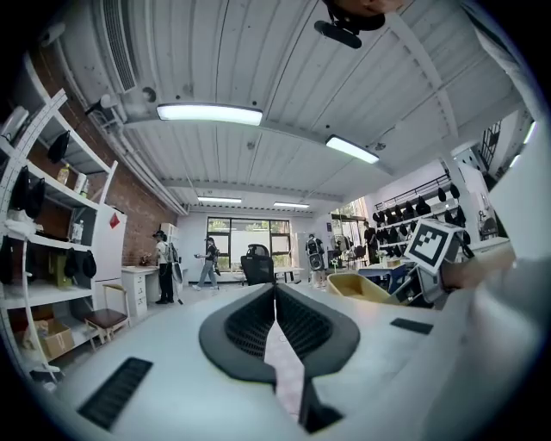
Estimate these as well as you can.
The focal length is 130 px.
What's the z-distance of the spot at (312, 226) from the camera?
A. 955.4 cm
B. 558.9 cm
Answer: B
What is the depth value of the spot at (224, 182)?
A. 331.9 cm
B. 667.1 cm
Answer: A
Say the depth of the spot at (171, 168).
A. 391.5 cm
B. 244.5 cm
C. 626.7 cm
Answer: B
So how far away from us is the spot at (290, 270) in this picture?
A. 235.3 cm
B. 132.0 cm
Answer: A
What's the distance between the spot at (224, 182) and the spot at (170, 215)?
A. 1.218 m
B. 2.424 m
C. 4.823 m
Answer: B
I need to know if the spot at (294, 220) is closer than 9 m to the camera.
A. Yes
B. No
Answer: A
